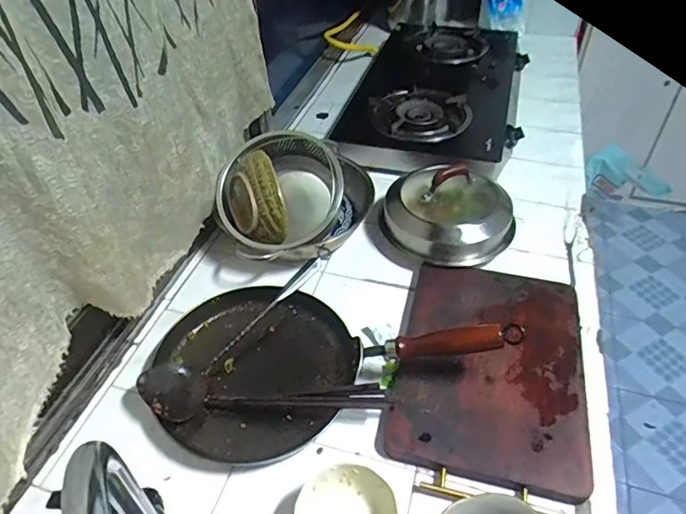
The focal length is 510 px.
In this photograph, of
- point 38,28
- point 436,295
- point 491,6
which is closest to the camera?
point 38,28

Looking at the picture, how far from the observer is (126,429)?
26.85 inches

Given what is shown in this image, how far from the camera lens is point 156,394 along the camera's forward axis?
677mm

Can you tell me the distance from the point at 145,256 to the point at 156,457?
28.7 cm

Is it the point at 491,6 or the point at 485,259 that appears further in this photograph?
the point at 491,6

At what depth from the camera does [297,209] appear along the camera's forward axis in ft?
2.608

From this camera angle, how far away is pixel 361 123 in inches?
46.22

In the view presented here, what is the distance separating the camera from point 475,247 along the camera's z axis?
0.832m

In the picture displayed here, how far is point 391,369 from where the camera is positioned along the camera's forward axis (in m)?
0.722

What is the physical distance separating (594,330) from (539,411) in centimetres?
19.9

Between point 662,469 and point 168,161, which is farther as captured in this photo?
point 662,469

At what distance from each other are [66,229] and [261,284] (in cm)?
33.8

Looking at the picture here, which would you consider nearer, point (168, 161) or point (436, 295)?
point (168, 161)

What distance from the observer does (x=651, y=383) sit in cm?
150.6

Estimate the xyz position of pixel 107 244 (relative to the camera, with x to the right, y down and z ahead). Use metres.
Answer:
(-0.290, -0.016, 0.622)

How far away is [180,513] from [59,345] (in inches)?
10.20

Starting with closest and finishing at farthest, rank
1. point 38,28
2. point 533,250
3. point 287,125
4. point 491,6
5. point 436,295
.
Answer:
1. point 38,28
2. point 436,295
3. point 533,250
4. point 287,125
5. point 491,6

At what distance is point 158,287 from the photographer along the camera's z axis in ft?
2.621

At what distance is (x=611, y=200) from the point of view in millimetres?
2143

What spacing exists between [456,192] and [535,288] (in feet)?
0.809

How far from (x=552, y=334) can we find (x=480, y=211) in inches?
11.52

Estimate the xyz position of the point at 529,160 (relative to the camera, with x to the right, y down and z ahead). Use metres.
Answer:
(0.410, -0.214, 1.117)

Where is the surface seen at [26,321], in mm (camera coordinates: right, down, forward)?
(-375, 77, 602)
